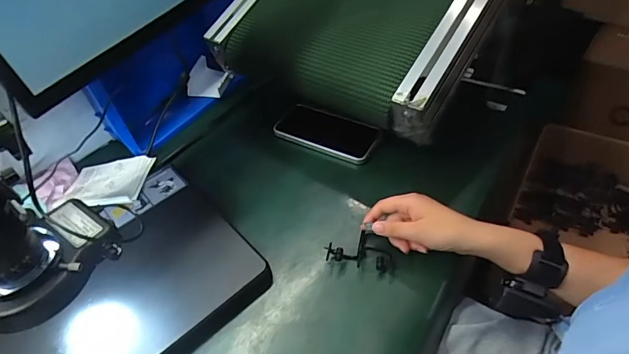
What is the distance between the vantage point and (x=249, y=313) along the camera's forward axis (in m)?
0.43

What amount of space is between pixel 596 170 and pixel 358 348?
1.05 m

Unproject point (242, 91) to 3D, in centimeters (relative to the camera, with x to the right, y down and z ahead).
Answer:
(-13.1, -15.6, 69.9)

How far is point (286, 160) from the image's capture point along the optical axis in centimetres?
61.4

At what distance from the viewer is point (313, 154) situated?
604 millimetres

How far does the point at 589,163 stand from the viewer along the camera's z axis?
1102 millimetres

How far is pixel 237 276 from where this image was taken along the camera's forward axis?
45.0 cm

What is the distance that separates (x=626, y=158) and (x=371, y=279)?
1.08m

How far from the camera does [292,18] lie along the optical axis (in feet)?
2.42

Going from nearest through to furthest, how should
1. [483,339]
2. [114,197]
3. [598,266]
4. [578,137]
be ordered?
[598,266] < [483,339] < [114,197] < [578,137]

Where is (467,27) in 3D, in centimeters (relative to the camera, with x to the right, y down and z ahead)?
(19.7, -19.2, 49.5)

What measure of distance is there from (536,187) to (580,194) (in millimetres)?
113

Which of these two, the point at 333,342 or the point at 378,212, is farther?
the point at 378,212

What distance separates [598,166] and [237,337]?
1.15 meters

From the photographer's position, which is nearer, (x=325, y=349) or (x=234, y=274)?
(x=325, y=349)

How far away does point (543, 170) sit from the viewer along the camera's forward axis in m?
1.07

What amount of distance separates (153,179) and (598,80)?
1.28 metres

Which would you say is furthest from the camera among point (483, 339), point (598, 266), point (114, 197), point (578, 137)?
point (578, 137)

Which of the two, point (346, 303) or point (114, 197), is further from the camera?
point (114, 197)

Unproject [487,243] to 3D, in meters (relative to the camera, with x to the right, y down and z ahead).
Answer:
(0.186, 0.071, 0.411)

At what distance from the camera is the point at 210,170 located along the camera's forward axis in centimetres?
58.5

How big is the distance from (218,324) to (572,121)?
4.090 ft

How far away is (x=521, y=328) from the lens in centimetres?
46.5
